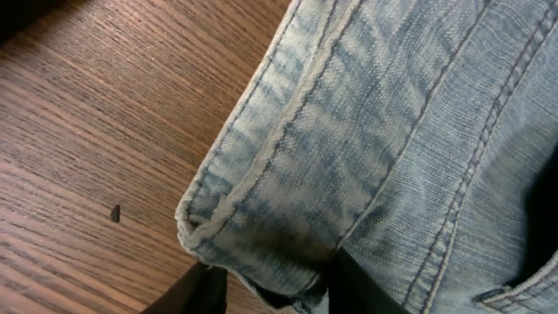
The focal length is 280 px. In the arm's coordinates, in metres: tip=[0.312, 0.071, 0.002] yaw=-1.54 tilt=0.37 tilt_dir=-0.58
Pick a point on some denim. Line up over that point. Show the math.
Denim: pixel (380, 152)
Going straight down, the gripper lands at: (275, 255)
Gap right in the image ~ 0.040 m
Gap up in the image ~ 0.035 m
Image right, in the arm's axes = (cos(yaw), sin(yaw)) = (cos(-1.54), sin(-1.54)) = (0.031, -1.000)
Image up, in the arm's axes = (-sin(yaw), cos(yaw)) = (1.000, 0.031)
Move = gap right * image right + gap up * image up = 0.040 * (0.031, -1.000) + 0.035 * (1.000, 0.031) = (0.036, -0.039) m
New position = tip + move = (0.312, 0.071) + (0.036, -0.039) = (0.348, 0.032) m
Length of the move = sqrt(0.036**2 + (-0.039)**2) = 0.053 m
Lined up before moving (within 0.02 m)? 0.053 >= 0.02, so no
